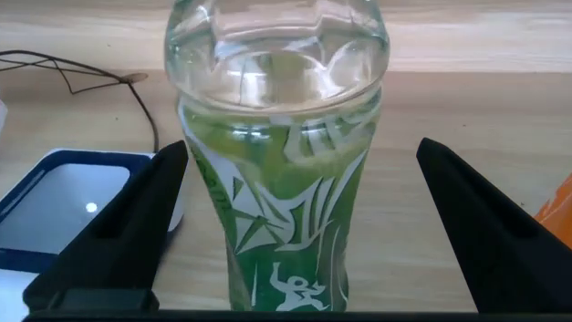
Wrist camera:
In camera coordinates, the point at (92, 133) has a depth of 345 millimetres.
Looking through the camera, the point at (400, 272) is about 192 millimetres away.
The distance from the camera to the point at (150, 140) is 326 millimetres.
